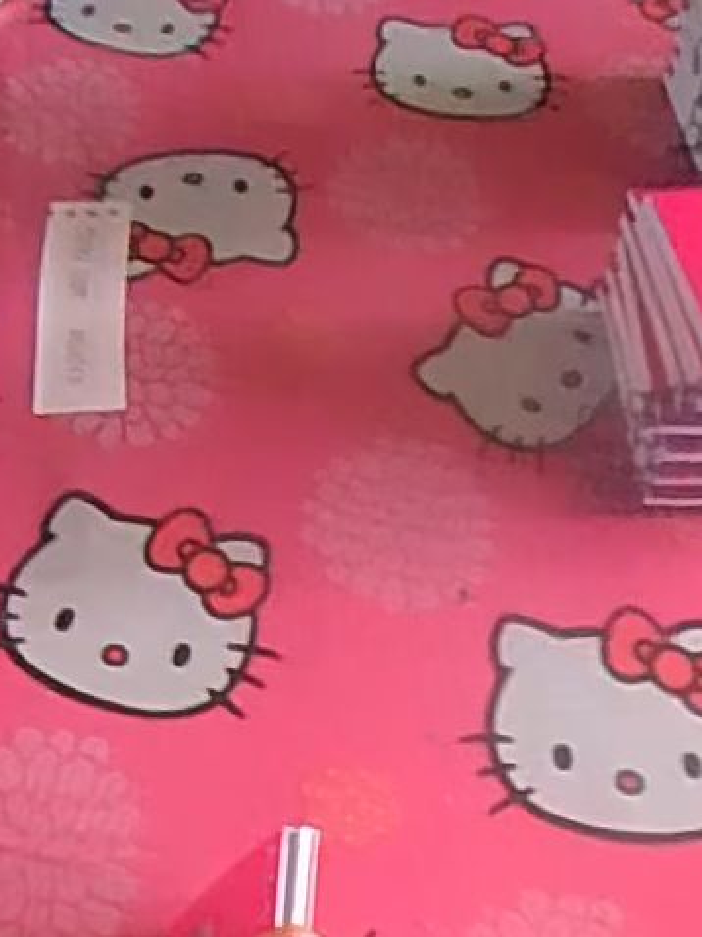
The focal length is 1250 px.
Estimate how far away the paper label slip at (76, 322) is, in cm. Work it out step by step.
Opposite edges: (84, 200), (79, 415)
Physical span ~ 8.1 cm
Span in pixels = sqrt((84 - 79)**2 + (415 - 200)**2) = 215 px
Distance = focal length * physical span / span in pixels = 1250 * 8.1 / 215 = 47.1 cm
